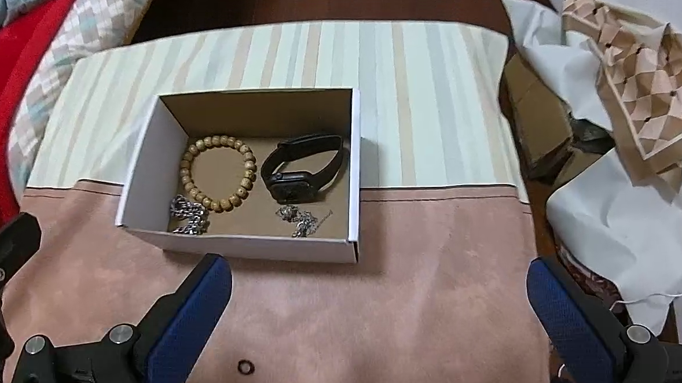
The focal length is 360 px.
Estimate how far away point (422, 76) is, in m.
0.367
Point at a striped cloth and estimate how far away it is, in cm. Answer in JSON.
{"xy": [433, 126], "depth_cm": 33.8}
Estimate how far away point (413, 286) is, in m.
0.267
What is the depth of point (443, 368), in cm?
23.5
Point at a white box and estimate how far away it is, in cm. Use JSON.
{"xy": [263, 118], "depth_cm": 29.8}
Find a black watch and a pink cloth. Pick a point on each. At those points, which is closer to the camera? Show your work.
Black watch: at (286, 186), depth ≈ 28.7 cm
Pink cloth: at (408, 361), depth ≈ 23.7 cm
Comparison: 23.7 < 28.7
Closer to the camera: pink cloth
